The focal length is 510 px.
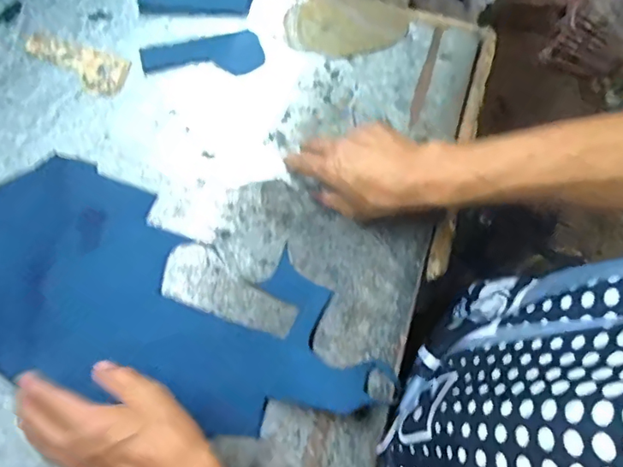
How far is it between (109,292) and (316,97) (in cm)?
30.1

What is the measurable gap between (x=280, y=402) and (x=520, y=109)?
5.358 ft

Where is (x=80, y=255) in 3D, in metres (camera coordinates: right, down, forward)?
(-0.232, 0.022, 0.517)

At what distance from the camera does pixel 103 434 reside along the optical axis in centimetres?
34.5

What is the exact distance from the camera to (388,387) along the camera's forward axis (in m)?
0.462

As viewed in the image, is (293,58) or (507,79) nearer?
(293,58)

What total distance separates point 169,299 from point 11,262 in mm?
162

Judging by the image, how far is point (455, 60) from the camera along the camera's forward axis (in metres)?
0.585

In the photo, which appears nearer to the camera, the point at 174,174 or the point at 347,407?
the point at 347,407

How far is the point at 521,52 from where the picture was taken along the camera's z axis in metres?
1.771

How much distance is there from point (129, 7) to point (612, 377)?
626 mm

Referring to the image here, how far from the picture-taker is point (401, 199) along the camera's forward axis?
1.449 ft

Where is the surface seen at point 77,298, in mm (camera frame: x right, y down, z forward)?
(-227, 63, 499)

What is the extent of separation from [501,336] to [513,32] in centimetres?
171.9

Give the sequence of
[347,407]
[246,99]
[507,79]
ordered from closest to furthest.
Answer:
[347,407] → [246,99] → [507,79]

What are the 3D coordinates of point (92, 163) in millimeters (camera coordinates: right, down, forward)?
(-231, -74, 544)

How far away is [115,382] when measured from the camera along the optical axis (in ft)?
1.260

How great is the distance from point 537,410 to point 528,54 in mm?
1769

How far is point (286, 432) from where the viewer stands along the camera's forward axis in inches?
17.76

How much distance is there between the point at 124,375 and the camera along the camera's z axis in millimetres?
386

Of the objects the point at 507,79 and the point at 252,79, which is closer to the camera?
the point at 252,79

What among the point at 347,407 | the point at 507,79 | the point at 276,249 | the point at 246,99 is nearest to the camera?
the point at 347,407

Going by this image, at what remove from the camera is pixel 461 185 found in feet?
1.370
